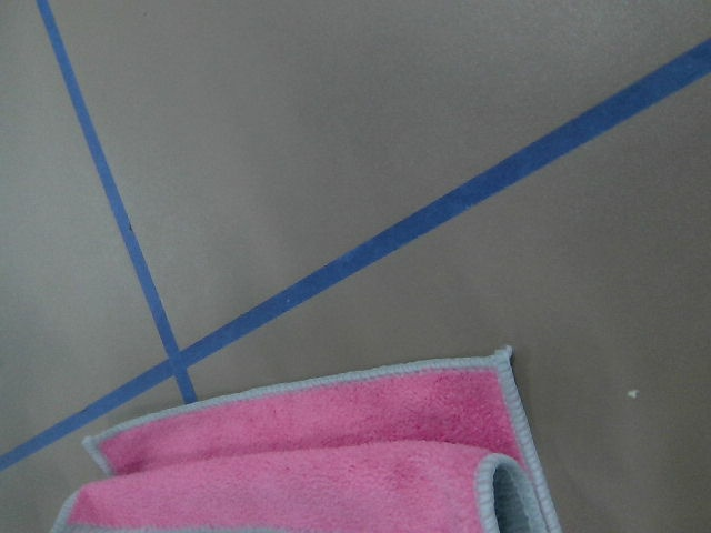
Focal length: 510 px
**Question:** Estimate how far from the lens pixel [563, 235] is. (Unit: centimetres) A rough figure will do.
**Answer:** ~19 centimeters

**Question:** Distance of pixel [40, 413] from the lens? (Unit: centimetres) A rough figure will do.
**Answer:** ~35 centimeters

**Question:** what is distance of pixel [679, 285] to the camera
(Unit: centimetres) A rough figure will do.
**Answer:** ~18 centimeters

